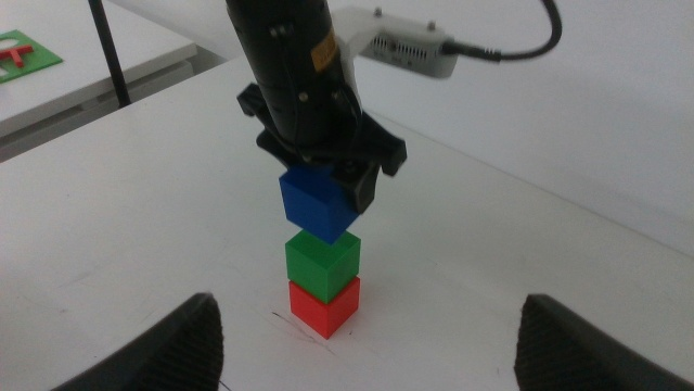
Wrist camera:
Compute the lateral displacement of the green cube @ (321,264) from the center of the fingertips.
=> 0.030 m to the left.
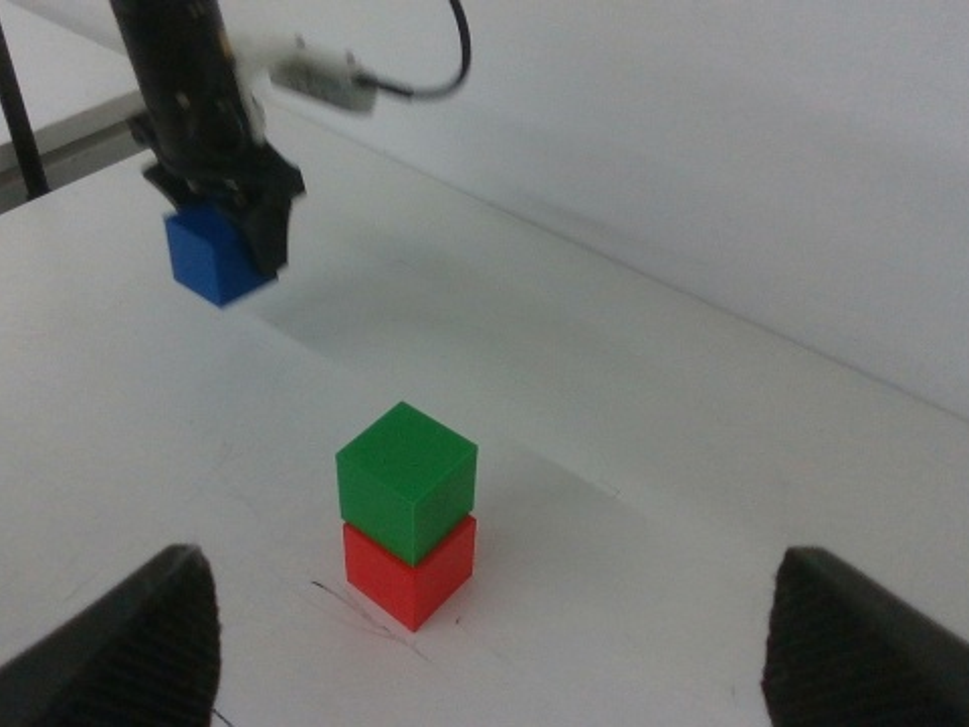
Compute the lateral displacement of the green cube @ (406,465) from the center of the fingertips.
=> 0.029 m to the left.
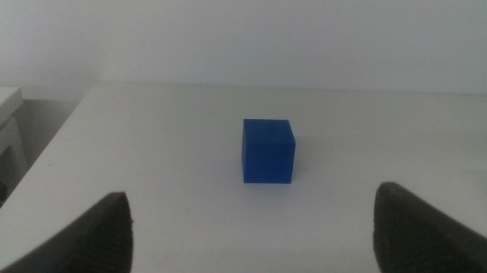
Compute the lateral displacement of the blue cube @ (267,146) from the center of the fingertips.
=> 0.020 m to the right.
